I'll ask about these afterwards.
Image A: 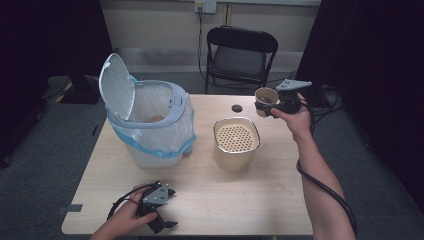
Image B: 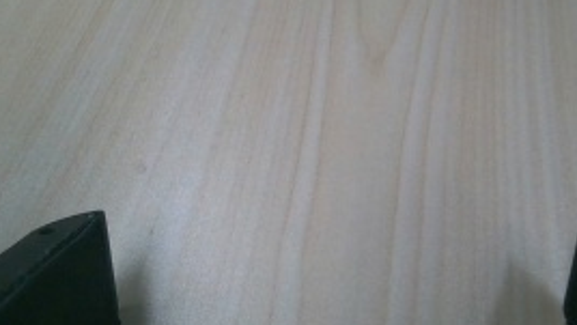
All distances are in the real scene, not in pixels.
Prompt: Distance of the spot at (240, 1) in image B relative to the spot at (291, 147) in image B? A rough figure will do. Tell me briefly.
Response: Straight line: 5 centimetres.

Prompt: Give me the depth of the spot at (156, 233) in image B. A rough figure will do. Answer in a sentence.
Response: The camera is 11 centimetres from the spot at (156, 233) in image B.

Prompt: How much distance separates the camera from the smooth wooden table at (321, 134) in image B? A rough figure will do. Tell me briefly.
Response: Estimated at 12 centimetres.

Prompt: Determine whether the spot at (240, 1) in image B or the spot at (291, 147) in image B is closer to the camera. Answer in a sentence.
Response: The spot at (291, 147) in image B is nearer.

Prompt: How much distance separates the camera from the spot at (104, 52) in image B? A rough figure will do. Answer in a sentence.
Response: I'd say 13 centimetres.

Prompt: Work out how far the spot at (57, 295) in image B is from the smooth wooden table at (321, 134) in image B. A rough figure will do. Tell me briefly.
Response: Straight line: 7 centimetres.

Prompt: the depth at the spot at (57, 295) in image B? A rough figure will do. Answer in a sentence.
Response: Its depth is about 7 centimetres.

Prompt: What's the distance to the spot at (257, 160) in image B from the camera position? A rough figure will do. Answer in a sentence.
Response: That's 12 centimetres.

